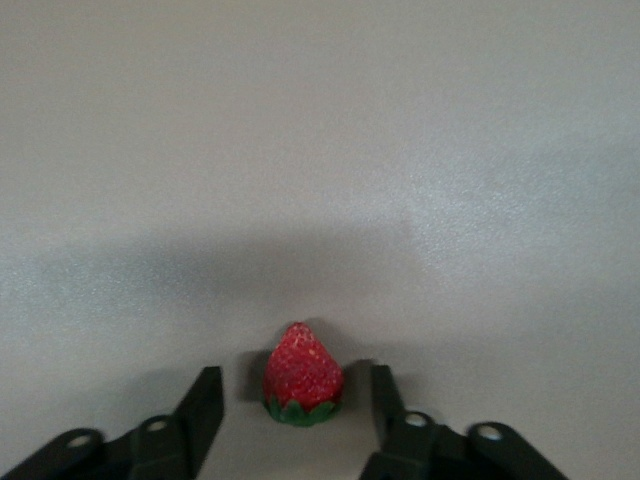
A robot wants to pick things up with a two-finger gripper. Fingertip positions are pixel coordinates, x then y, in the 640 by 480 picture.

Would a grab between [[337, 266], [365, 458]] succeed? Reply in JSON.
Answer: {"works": false, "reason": "slips"}

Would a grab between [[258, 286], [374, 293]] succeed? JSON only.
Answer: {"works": false, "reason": "misses"}

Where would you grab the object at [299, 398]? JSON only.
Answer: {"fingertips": [[244, 347], [373, 387]]}

